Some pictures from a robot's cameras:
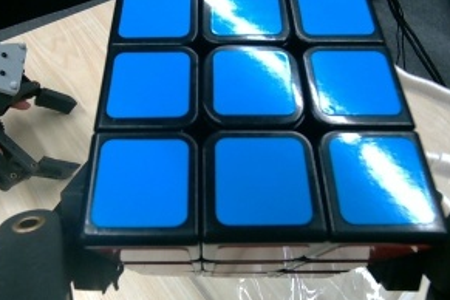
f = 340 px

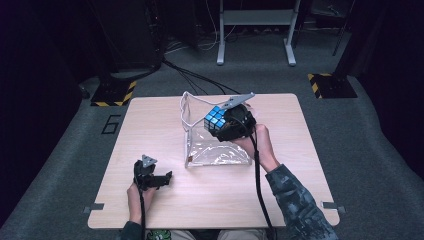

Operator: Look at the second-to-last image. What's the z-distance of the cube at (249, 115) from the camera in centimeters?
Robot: 7.2
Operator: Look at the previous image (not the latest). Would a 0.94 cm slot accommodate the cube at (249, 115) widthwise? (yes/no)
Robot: No.
